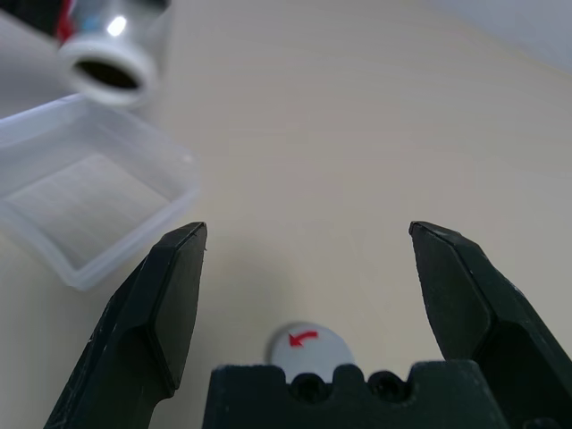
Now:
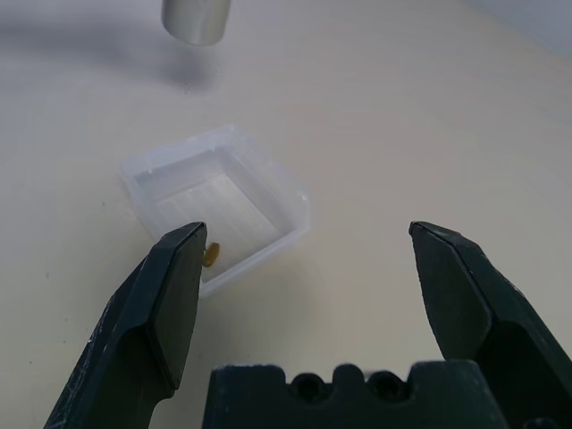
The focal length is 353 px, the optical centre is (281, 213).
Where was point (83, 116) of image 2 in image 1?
out of view
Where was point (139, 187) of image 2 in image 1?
out of view
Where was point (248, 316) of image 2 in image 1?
hidden
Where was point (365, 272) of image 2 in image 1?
[264, 221]
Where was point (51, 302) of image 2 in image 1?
out of view
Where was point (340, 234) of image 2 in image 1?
[233, 189]
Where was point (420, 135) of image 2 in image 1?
[305, 82]
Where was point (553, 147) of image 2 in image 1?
[427, 79]
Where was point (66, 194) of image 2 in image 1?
out of view
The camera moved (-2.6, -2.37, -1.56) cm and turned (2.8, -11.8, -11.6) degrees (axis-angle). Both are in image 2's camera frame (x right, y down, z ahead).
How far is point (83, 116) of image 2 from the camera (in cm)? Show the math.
Same point in image 1: out of view, so can't triangulate
Estimated depth ≈ 32.1 cm
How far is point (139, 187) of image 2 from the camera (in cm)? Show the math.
Same point in image 1: out of view, so can't triangulate
Estimated depth ≈ 26.1 cm
